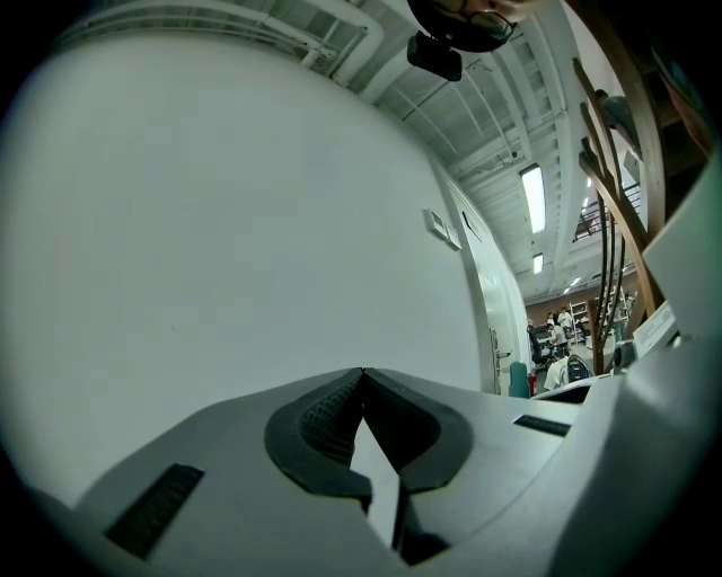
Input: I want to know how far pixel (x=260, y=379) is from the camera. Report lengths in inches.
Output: approximately 6 inches
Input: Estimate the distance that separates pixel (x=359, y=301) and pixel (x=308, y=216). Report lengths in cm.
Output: approximately 14 centimetres
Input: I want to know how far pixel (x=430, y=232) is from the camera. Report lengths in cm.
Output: approximately 48 centimetres
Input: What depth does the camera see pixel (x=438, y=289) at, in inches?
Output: approximately 16 inches
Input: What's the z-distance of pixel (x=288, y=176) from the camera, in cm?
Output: approximately 22 centimetres
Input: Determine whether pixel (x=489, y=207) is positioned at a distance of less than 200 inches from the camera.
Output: yes
